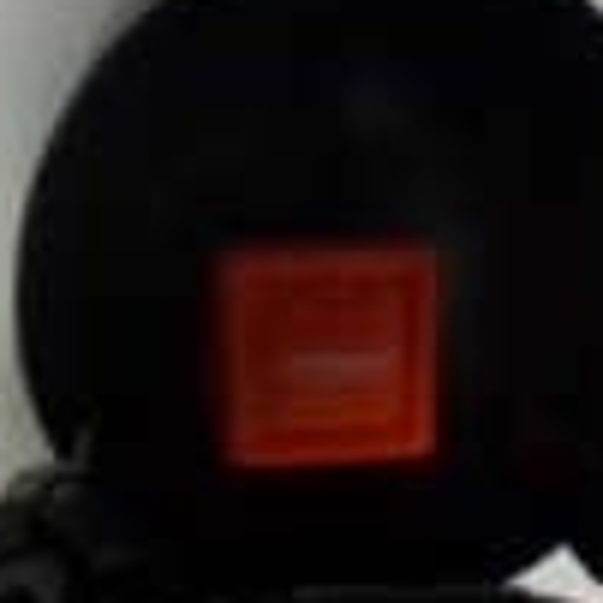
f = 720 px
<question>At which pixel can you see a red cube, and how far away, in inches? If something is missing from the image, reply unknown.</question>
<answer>[319, 361], 7.1 inches</answer>
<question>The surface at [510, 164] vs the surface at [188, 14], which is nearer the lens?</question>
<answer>The surface at [188, 14].</answer>
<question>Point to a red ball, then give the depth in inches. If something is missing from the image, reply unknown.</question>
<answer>unknown</answer>
